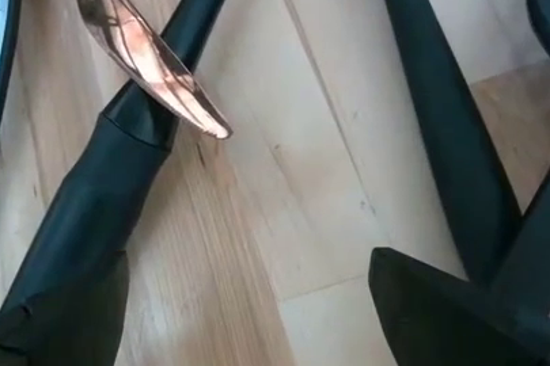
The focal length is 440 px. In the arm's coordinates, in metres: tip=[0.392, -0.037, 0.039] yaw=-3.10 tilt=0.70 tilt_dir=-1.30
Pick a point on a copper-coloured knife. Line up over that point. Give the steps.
Copper-coloured knife: at (139, 46)
Going straight down, the gripper lands at: (271, 292)
Offset right in the image ≈ -0.042 m
Offset up in the image ≈ 0.083 m
Image right, in the arm's axes = (cos(yaw), sin(yaw)) = (cos(-3.10), sin(-3.10)) = (-0.999, -0.042)
Image up, in the arm's axes = (-sin(yaw), cos(yaw)) = (0.042, -0.999)
Move = offset right × image right + offset up × image up = -0.042 × (-0.999, -0.042) + 0.083 × (0.042, -0.999) = (0.045, -0.081) m
Goal = tip + move = (0.392, -0.037) + (0.045, -0.081) = (0.437, -0.118) m
Length of the move = √(0.045² + (-0.081)²) = 0.093 m
Lined up before the move (within 0.02 m)? 0.093 ≥ 0.02, so no
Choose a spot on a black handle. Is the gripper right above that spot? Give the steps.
Black handle: at (106, 197)
Going straight down, the gripper lands at: (271, 292)
Offset right in the image ≈ -0.054 m
Offset up in the image ≈ 0.031 m
Image right, in the arm's axes = (cos(yaw), sin(yaw)) = (cos(-3.10), sin(-3.10)) = (-0.999, -0.042)
Image up, in the arm's axes = (-sin(yaw), cos(yaw)) = (0.042, -0.999)
Move = offset right × image right + offset up × image up = -0.054 × (-0.999, -0.042) + 0.031 × (0.042, -0.999) = (0.055, -0.029) m
Goal = tip + move = (0.392, -0.037) + (0.055, -0.029) = (0.447, -0.066) m
Length of the move = √(0.055² + (-0.029)²) = 0.062 m
Lined up (within 0.02 m)? 0.062 ≥ 0.02, so no
